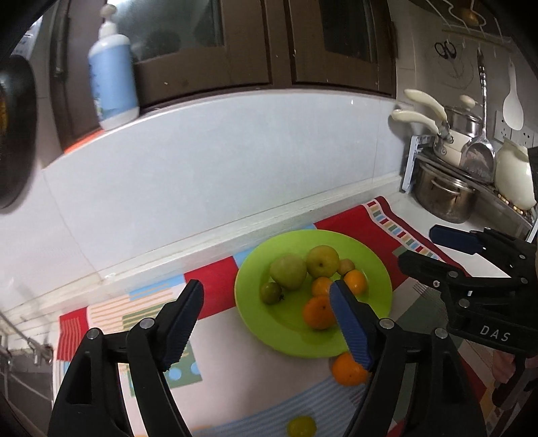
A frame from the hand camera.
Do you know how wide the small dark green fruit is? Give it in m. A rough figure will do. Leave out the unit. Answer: 0.03
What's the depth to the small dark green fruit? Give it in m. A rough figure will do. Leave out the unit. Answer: 0.25
